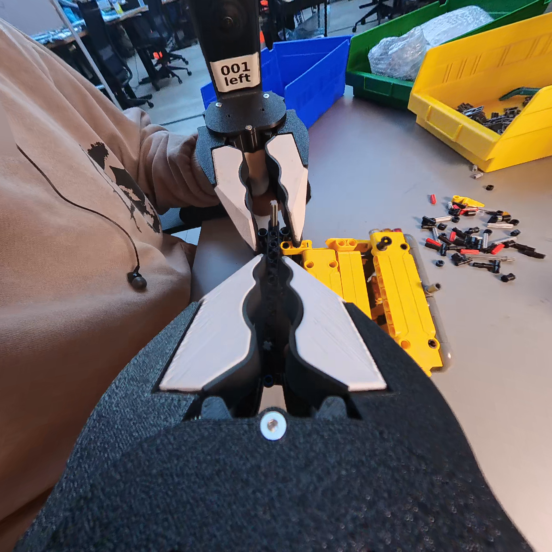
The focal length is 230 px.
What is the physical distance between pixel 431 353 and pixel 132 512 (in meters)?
0.144

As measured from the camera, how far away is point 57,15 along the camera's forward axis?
6.380 ft

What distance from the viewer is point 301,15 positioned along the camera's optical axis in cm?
222.6

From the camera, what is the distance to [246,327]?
0.081 meters

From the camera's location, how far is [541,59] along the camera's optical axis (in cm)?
39.1

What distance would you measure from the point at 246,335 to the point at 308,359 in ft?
0.072

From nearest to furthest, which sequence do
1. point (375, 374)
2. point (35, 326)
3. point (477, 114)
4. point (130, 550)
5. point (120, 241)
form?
point (130, 550) < point (375, 374) < point (35, 326) < point (120, 241) < point (477, 114)

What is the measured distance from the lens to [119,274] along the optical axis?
219 millimetres

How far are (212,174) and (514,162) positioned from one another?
40.5 cm

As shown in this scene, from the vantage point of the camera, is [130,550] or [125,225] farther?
[125,225]

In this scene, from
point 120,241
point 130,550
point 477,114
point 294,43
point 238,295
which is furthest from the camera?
point 294,43

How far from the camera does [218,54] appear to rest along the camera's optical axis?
0.575 feet

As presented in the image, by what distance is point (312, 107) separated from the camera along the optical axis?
1.556ft

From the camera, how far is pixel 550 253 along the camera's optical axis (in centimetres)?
24.1

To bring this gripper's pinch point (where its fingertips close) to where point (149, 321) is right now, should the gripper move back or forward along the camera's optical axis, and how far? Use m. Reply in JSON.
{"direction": "forward", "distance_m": 0.079}

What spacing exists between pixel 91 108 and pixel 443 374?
0.496 meters

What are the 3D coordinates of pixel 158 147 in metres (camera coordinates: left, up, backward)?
(0.174, 0.191, -0.344)

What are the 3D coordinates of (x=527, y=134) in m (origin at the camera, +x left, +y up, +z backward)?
(-0.306, 0.172, -0.281)

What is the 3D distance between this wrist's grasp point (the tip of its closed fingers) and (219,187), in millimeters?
72

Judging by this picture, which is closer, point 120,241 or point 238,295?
point 238,295

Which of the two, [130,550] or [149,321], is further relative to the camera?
[149,321]

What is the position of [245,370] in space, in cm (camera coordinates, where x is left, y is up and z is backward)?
(0.9, -2.8, -6.9)

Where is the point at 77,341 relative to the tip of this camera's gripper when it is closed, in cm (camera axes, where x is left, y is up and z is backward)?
(14.8, -6.3, -2.0)

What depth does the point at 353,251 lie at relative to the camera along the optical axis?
0.541ft

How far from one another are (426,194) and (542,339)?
0.211 meters

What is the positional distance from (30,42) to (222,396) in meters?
0.441

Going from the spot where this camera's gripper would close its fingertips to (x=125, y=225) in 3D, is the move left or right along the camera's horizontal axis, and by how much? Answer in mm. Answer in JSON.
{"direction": "left", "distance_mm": 159}
